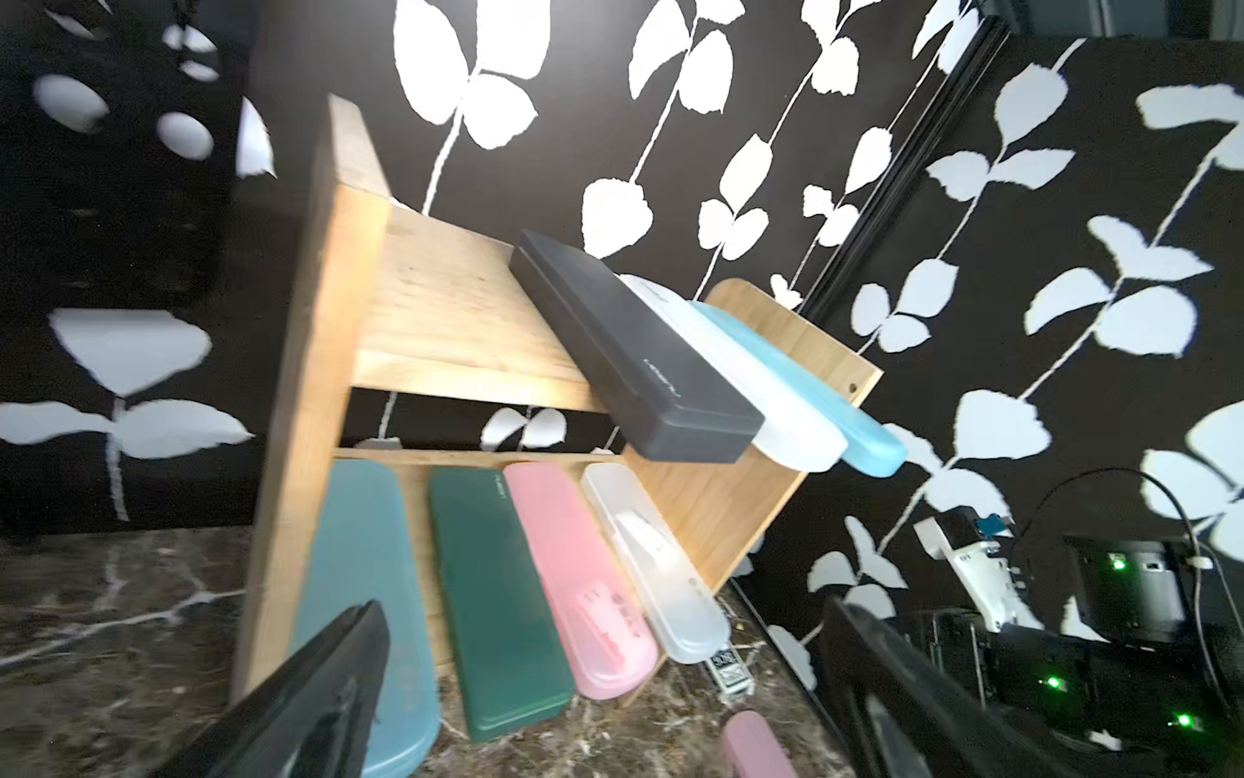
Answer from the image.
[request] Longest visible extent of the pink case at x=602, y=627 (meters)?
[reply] I'd put the pink case at x=602, y=627 at 0.213 meters.
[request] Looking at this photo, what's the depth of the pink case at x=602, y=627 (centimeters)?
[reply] It's 34.3 centimeters away.
